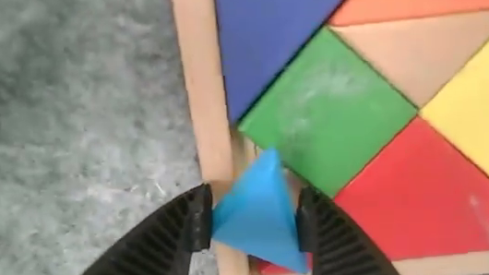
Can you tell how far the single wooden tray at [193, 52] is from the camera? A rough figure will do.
Depth: 11 cm.
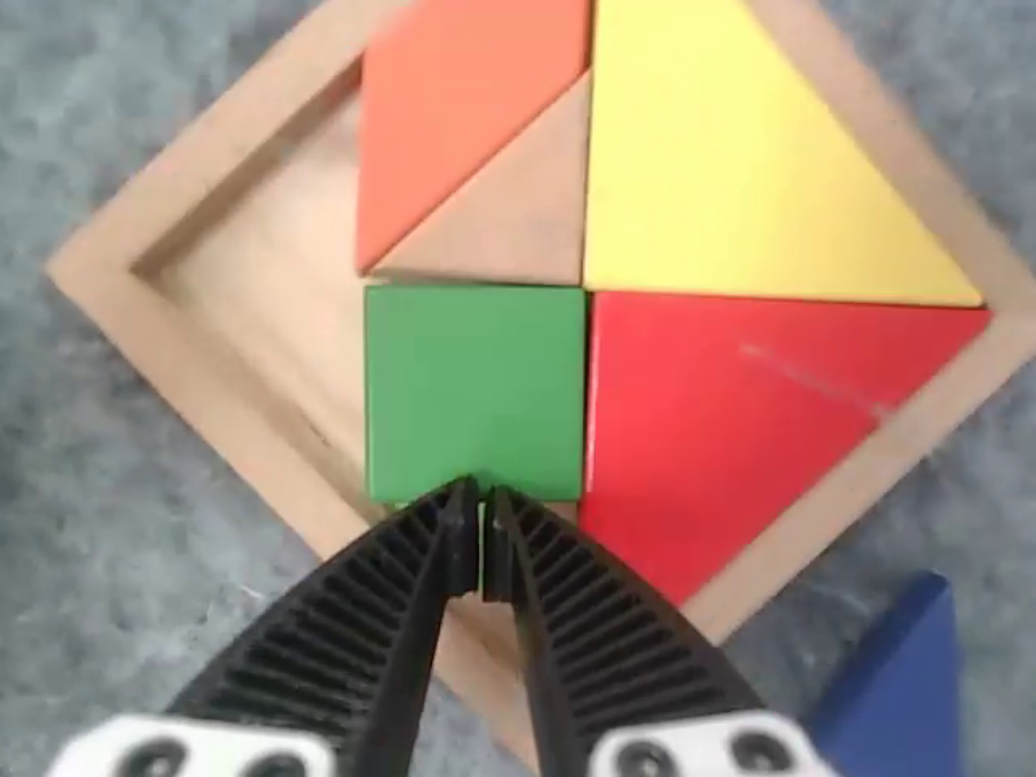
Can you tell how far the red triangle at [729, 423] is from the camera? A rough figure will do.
Depth: 13 cm.
